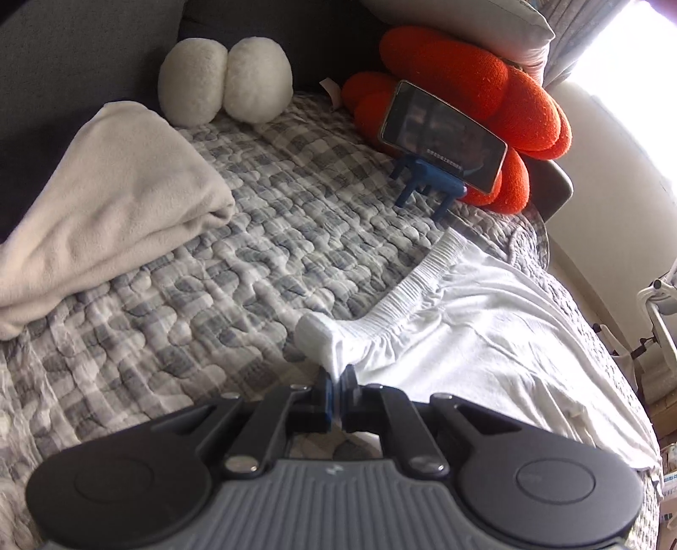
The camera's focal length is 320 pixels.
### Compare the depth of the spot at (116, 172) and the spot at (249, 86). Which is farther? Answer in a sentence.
In terms of distance to the camera, between the spot at (116, 172) and the spot at (249, 86) the larger belongs to the spot at (249, 86).

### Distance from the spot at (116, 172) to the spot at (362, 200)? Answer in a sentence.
Between the spot at (362, 200) and the spot at (116, 172), the distance is 9.1 in.

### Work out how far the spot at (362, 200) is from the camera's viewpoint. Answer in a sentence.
Seen from the camera, the spot at (362, 200) lies at a depth of 12.4 in.

